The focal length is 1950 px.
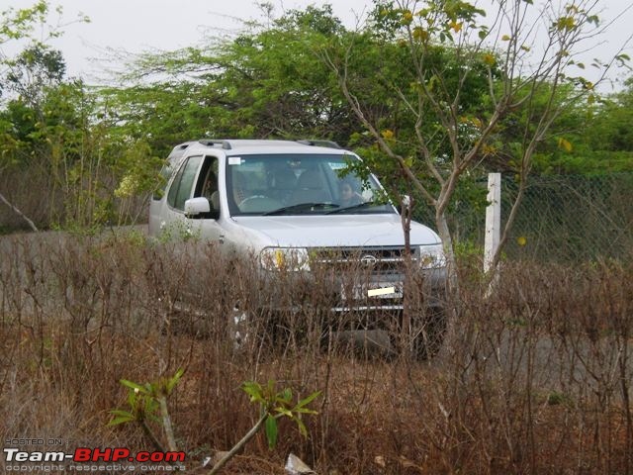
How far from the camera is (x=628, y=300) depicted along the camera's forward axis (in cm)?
904

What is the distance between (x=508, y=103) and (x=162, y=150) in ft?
66.1

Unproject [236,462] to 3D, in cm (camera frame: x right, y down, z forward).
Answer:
(-41, 116, 1008)

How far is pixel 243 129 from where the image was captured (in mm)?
29675

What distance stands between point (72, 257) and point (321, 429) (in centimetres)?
228

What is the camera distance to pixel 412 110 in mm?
14670

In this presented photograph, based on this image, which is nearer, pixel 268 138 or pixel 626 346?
pixel 626 346

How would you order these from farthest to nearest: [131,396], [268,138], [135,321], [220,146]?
[268,138] → [220,146] → [135,321] → [131,396]

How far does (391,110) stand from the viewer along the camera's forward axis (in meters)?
17.5

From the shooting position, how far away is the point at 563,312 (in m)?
9.13

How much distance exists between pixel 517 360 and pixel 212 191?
9073 millimetres

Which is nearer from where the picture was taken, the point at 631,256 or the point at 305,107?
the point at 631,256

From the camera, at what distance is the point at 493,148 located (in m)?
14.3

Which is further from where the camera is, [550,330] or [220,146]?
[220,146]

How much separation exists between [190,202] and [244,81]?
52.4 ft

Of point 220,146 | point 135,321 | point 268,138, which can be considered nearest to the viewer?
point 135,321

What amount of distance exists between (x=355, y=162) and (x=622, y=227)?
655cm

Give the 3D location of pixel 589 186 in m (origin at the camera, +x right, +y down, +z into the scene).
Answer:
(3.06, -0.57, 21.81)

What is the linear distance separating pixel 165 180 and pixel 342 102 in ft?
25.9

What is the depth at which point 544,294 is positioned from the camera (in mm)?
9188

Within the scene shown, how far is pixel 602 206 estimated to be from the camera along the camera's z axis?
2158 cm

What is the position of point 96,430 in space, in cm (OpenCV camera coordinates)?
(-116, 102, 1027)

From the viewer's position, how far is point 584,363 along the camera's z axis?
9159 mm
